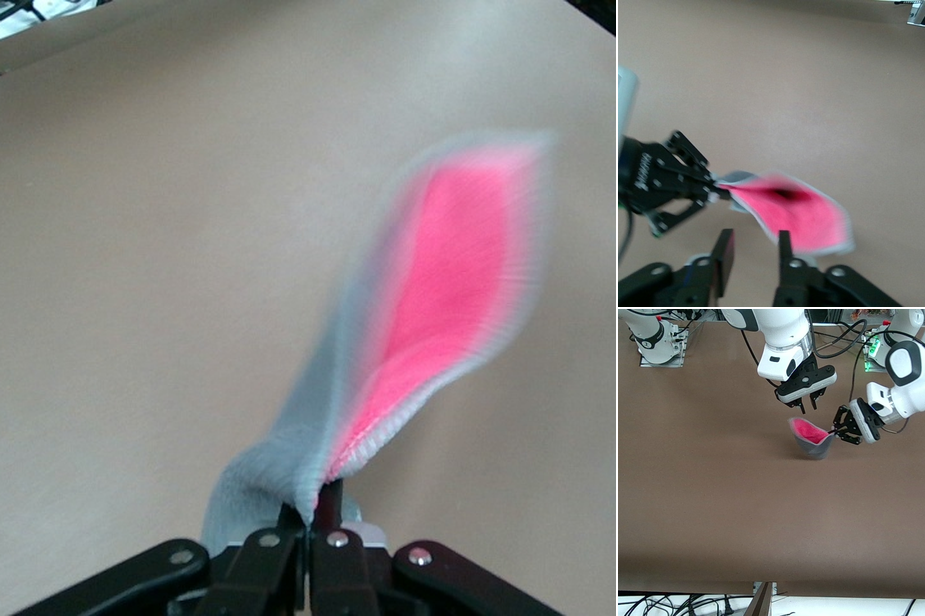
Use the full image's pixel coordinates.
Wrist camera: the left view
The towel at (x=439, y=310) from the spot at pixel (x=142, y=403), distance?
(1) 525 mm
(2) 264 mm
(2)
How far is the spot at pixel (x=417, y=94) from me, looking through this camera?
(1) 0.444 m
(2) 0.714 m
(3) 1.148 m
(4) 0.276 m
(2)
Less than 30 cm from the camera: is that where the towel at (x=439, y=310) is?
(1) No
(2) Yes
(2)
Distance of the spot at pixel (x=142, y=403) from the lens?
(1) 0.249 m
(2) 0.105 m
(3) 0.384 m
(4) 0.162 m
(3)
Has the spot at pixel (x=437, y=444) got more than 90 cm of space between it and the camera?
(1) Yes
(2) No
(2)
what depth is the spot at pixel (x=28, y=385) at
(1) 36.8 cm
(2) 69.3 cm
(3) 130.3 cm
(1)
